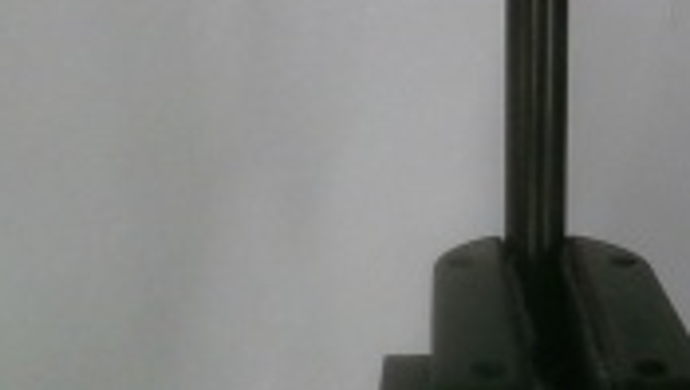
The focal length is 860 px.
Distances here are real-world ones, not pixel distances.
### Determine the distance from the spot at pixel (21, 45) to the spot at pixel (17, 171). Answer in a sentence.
That's roughly 1.0 inches.

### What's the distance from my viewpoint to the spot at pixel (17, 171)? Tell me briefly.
Estimated at 7.0 inches.

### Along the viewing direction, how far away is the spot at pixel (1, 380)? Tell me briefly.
6.8 inches.

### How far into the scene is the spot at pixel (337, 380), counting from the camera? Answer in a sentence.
Its depth is about 6.8 inches.

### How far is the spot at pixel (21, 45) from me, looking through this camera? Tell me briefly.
Somewhere near 7.1 inches.

